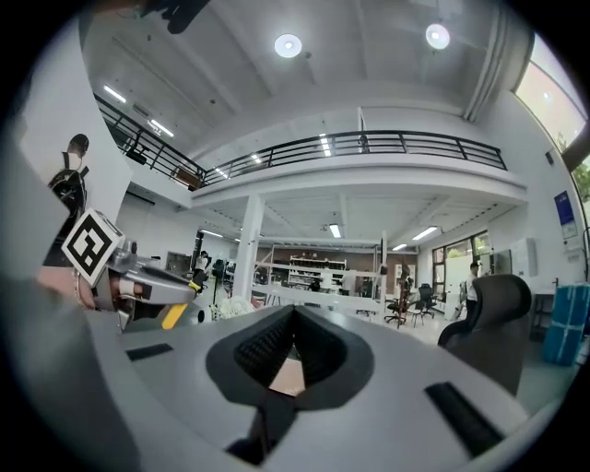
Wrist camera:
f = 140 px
<question>What's the z-distance of pixel x=351, y=206 from the camera?
[A] 4.87 m [B] 7.81 m [C] 3.03 m [D] 1.89 m</question>
<answer>[C]</answer>
<question>Checking: how far is pixel x=324, y=217 from my camera right now?
[A] 0.45 m [B] 0.92 m [C] 1.88 m [D] 3.85 m</question>
<answer>[D]</answer>
<question>camera to pixel x=360, y=306 distance pls
[A] 1.59 m [B] 3.26 m</question>
<answer>[A]</answer>
<question>For this image, is the camera closer to pixel x=378, y=276 or not, when compared with pixel x=171, y=269?
[A] Yes [B] No</question>
<answer>[A]</answer>
